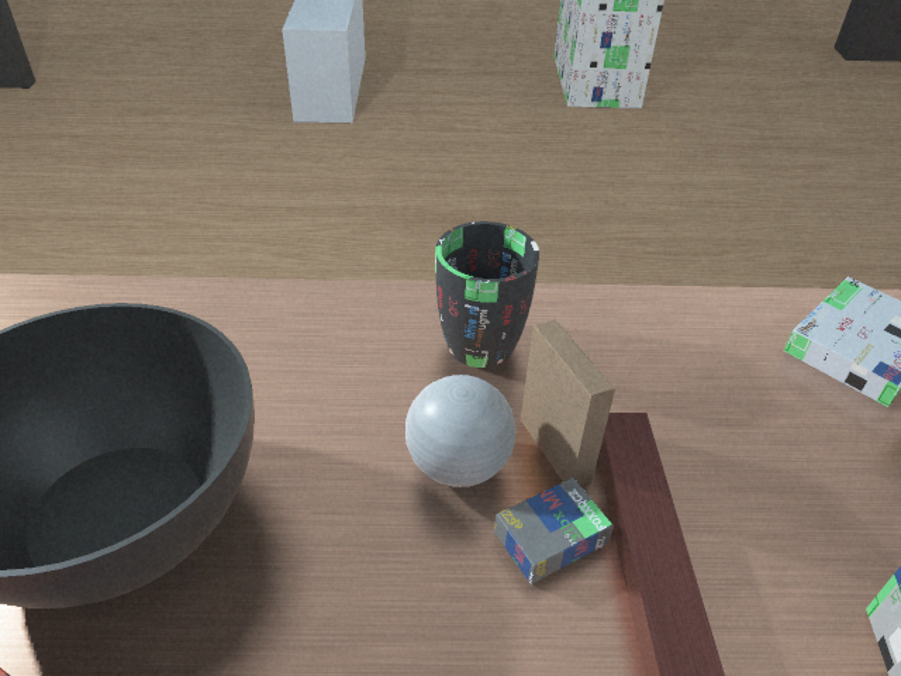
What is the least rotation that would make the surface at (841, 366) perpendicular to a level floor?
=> ~0 degrees
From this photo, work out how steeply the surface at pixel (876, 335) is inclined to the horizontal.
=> ~0 degrees
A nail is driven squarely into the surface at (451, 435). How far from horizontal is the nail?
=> ~42 degrees
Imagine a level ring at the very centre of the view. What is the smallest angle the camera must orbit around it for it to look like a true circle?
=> ~48 degrees
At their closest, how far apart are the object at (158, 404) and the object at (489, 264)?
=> ~14 cm
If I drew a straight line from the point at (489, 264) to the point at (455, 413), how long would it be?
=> ~16 cm
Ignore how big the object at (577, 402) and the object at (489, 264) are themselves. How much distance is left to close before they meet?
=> ~4 cm
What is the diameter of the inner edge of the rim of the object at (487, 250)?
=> ~6 cm
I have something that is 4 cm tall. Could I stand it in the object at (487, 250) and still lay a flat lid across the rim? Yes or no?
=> Yes
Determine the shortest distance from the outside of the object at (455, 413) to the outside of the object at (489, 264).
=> ~5 cm
